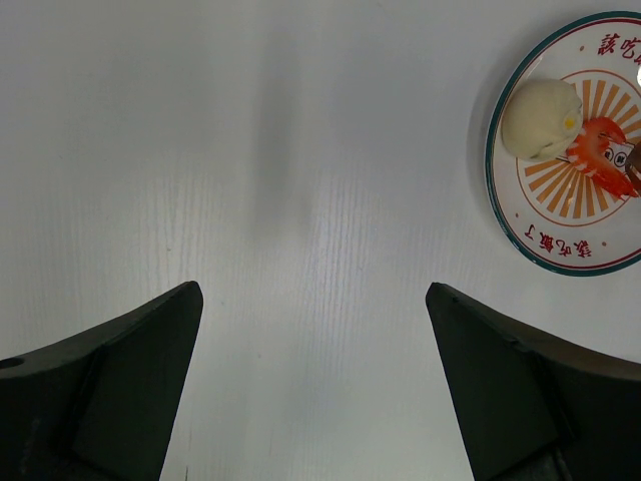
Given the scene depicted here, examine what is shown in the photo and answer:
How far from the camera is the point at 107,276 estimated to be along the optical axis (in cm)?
28.6

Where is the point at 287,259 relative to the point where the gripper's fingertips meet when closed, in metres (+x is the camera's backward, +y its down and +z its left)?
(-0.154, -0.008, 0.025)

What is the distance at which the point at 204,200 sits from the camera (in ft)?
0.937

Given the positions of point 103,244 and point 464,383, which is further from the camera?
point 103,244

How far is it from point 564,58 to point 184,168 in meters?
0.296

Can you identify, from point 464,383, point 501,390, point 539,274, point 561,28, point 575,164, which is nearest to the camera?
point 501,390

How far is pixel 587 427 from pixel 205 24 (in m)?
0.295

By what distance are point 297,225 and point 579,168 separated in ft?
0.775

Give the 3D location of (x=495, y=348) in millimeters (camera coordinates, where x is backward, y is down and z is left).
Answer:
(-96, 26, -43)

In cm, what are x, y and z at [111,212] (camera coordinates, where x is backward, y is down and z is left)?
(-27.8, -2.2, 15.1)

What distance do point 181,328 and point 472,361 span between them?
0.091 m

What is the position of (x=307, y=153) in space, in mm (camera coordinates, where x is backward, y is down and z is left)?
(-289, -67, 10)

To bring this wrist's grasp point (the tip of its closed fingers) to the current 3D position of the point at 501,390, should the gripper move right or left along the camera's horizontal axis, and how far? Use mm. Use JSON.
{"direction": "right", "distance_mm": 45}

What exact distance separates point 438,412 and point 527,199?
20.2cm

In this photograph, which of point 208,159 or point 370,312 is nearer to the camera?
point 208,159

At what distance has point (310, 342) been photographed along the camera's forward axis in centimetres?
32.0

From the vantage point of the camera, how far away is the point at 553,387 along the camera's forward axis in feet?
0.238

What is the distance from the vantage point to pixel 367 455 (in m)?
0.351

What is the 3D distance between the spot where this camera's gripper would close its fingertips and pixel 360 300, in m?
0.175

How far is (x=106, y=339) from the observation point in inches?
3.52

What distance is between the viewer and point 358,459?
350 millimetres

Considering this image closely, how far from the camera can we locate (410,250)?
316 millimetres

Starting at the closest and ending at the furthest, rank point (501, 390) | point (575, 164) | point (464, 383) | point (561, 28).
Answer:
point (501, 390) < point (464, 383) < point (561, 28) < point (575, 164)

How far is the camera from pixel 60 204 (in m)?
0.272

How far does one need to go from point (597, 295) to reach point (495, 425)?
12.99 inches

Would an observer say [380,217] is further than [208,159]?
Yes

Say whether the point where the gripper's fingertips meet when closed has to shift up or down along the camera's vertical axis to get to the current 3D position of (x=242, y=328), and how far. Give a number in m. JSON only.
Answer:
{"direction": "down", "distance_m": 0.047}
